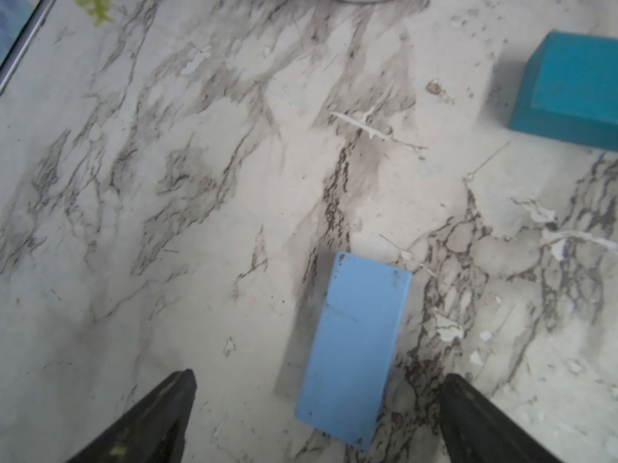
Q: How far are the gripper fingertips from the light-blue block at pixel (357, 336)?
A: The light-blue block at pixel (357, 336) sits 2.3 centimeters from the gripper's fingertips.
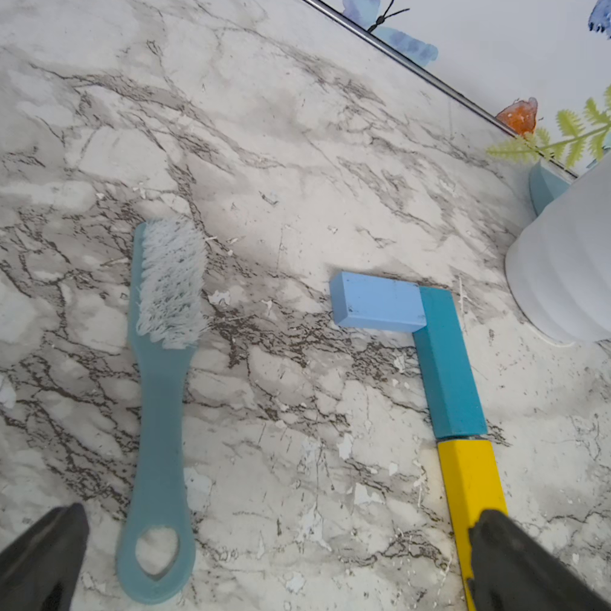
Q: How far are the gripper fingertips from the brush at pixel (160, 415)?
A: The brush at pixel (160, 415) sits 10.4 centimeters from the gripper's fingertips.
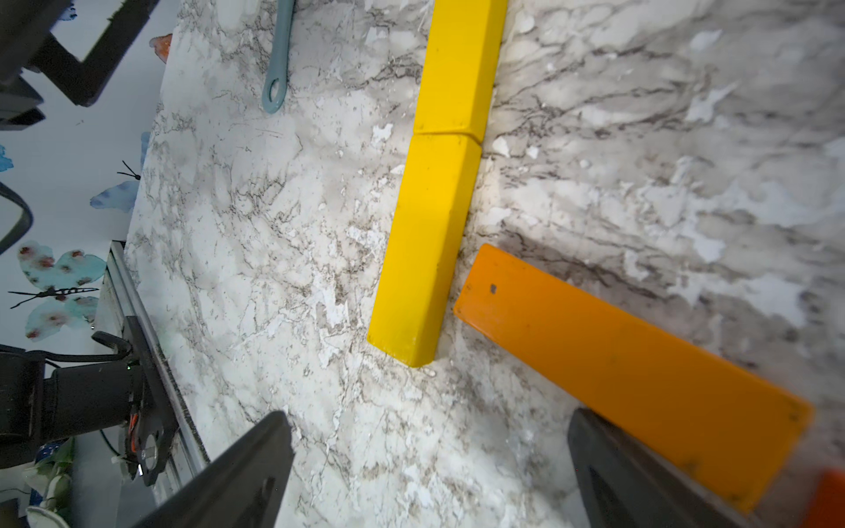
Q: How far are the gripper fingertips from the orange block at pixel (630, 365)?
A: The orange block at pixel (630, 365) sits 6.2 centimeters from the gripper's fingertips.
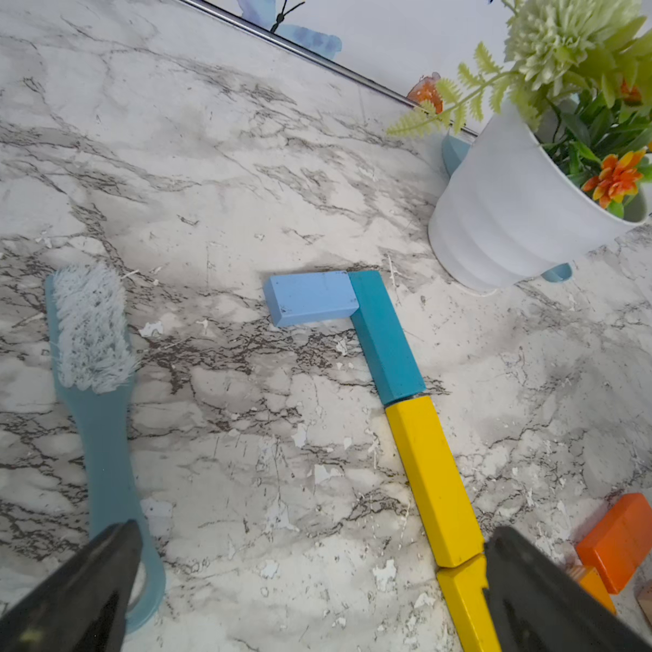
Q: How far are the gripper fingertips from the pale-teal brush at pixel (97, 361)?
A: The pale-teal brush at pixel (97, 361) sits 13.5 centimeters from the gripper's fingertips.
